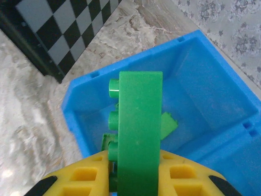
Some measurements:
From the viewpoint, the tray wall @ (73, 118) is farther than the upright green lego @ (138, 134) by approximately 17 centimetres.
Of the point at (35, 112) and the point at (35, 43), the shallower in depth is the point at (35, 43).
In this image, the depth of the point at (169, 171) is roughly 7 centimetres.
